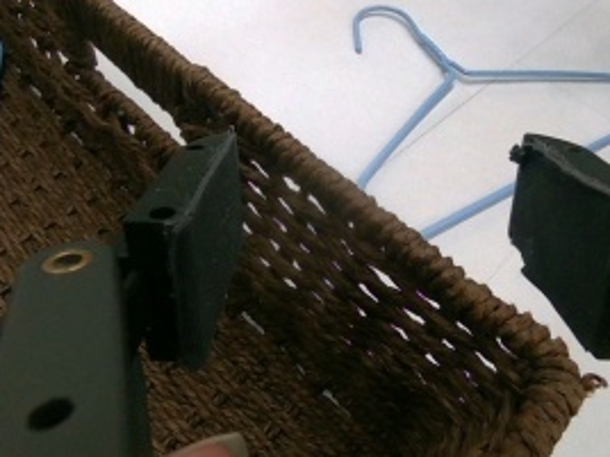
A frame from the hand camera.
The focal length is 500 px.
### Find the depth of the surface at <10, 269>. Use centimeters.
Its depth is about 24.2 centimeters.

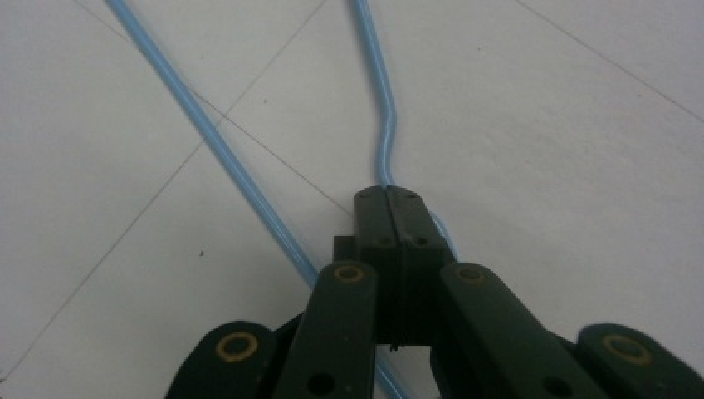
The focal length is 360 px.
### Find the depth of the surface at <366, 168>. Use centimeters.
Its depth is about 11.5 centimeters.

